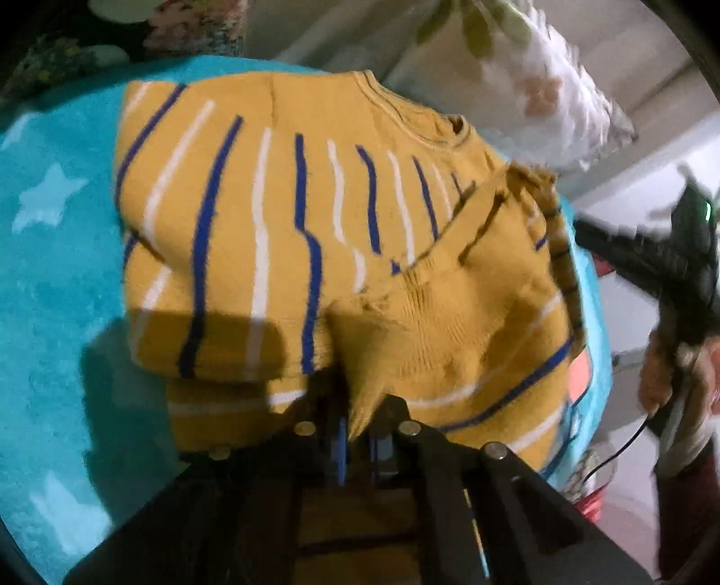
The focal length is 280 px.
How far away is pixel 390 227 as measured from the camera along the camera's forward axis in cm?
14.8

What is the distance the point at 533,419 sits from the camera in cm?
11.6

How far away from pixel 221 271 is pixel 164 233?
2.6 cm

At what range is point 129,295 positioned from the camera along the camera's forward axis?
0.07 meters

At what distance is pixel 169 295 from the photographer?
0.259 feet

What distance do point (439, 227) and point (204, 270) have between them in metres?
0.14

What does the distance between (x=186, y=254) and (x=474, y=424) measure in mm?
152

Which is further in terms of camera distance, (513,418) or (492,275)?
(492,275)

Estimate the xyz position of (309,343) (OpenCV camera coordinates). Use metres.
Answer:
(-0.017, 0.015, 0.100)

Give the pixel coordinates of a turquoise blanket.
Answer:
(54, 269)

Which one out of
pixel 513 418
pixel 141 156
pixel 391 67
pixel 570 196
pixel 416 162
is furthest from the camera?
pixel 570 196

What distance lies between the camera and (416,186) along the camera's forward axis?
17.5 cm

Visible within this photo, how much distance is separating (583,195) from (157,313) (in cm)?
88.5

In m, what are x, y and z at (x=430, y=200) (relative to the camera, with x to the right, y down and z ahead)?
(0.050, -0.069, 0.177)

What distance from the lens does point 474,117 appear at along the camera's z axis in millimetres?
281

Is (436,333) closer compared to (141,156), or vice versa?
(141,156)

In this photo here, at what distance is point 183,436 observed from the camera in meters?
0.09

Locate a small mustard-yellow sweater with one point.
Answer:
(279, 234)

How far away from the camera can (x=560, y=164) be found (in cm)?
38.2
